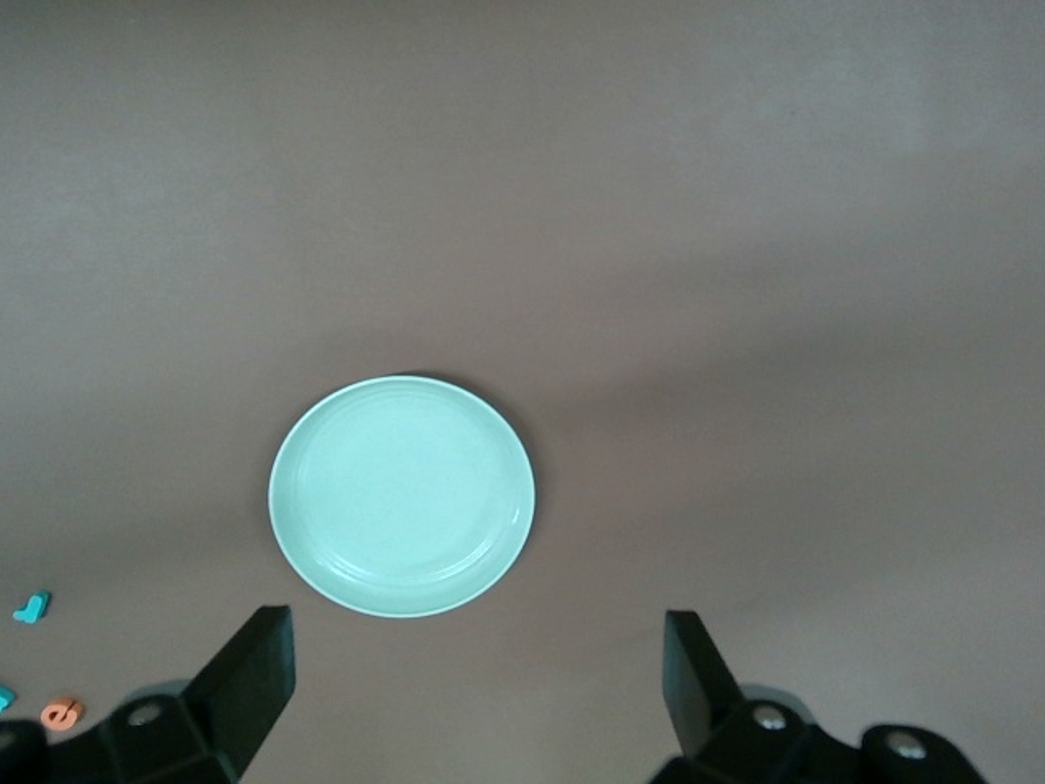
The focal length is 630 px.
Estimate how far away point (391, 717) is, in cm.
55.7
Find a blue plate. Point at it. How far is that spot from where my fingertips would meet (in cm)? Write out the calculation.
Where the fingertips would meet: pixel (484, 624), depth ≈ 16.4 cm
Blue plate: pixel (400, 489), depth ≈ 49.6 cm
Forward = object depth - fingertip depth = 49.6 - 16.4 = 33.2 cm
Right of the fingertips ≈ -8.8 cm
Down from the fingertips ≈ 1.4 cm
Straight-line distance = √(forward² + right² + down²) = √(33.2² + (-8.8)² + 1.4²) = 34.4 cm
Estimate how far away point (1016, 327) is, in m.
0.521
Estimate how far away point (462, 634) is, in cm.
54.2
